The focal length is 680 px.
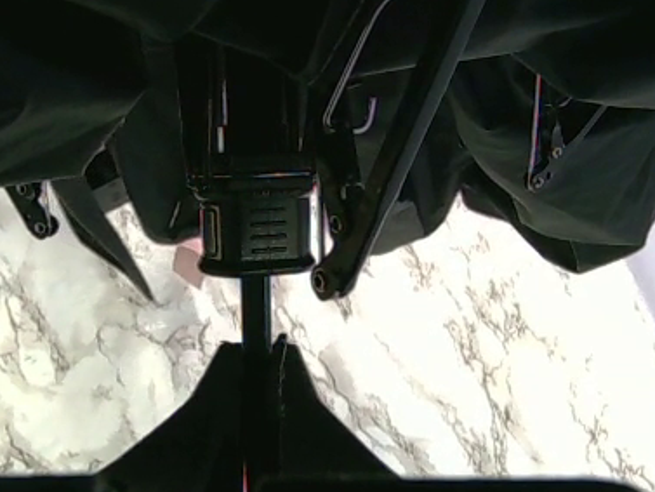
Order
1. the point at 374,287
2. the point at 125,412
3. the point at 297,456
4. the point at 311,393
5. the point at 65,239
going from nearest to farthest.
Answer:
the point at 297,456 → the point at 311,393 → the point at 125,412 → the point at 65,239 → the point at 374,287

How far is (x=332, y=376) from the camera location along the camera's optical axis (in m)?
0.64

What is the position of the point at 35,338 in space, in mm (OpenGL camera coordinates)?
(-256, -81, -584)

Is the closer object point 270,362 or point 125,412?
point 270,362

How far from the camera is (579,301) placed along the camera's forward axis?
741mm

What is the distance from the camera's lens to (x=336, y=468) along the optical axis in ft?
0.27

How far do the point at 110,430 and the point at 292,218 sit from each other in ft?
1.68

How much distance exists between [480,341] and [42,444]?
42.0cm

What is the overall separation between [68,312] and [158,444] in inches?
21.79

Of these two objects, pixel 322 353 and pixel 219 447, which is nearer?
pixel 219 447

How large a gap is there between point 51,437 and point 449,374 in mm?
369

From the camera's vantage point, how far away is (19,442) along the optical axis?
54.5 cm

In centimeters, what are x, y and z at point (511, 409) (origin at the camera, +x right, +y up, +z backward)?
(17.9, -15.9, -66.7)

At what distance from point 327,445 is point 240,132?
5.1 cm

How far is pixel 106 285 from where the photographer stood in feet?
2.03

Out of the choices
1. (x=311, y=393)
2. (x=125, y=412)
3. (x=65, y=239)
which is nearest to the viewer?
(x=311, y=393)

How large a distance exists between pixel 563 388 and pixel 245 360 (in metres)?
0.63

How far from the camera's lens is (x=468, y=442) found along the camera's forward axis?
2.108ft

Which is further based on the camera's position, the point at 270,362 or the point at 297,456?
the point at 270,362

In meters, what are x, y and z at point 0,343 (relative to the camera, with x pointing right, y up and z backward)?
(-0.284, -0.084, -0.574)

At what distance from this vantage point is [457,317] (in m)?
0.70

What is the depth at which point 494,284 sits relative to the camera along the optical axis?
723 millimetres

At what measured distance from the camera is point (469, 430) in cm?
64.8
